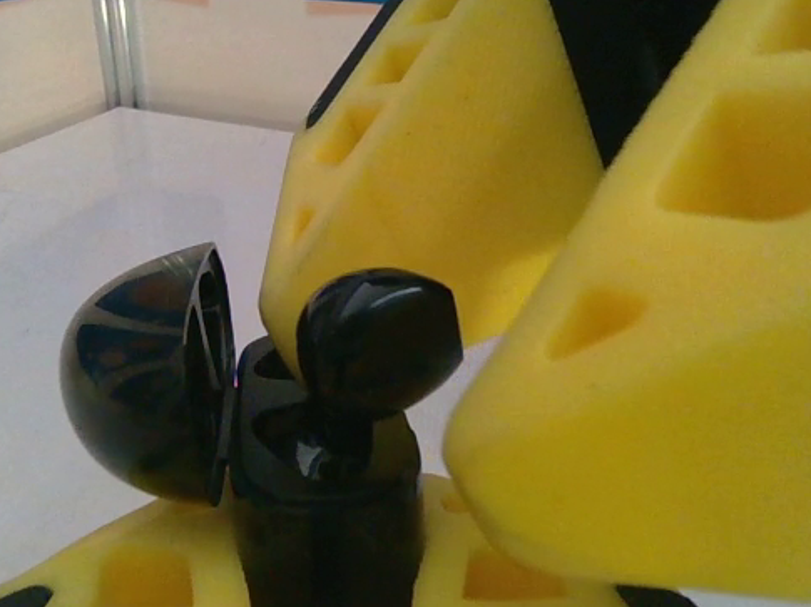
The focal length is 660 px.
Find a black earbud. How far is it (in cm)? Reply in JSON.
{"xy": [377, 341], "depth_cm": 6.2}
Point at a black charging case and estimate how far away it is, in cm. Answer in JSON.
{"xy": [323, 537], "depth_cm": 6.0}
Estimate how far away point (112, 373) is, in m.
0.06
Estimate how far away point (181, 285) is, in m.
0.07
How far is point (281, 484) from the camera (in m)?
0.06
